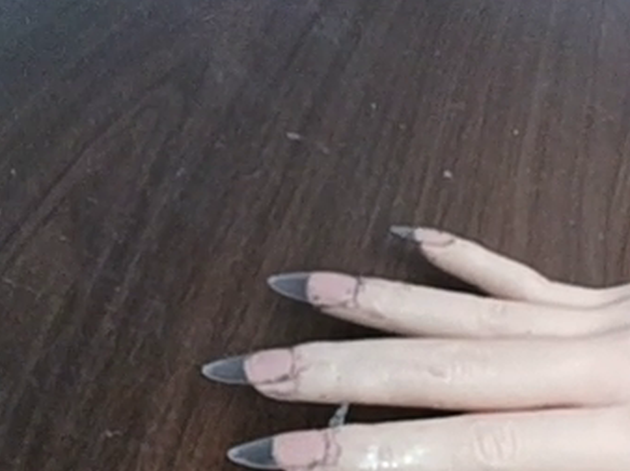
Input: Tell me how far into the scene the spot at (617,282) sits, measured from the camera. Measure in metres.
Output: 0.191 m
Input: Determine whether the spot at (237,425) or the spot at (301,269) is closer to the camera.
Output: The spot at (237,425)
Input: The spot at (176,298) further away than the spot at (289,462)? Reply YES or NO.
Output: YES
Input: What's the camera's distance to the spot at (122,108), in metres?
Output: 0.223 m
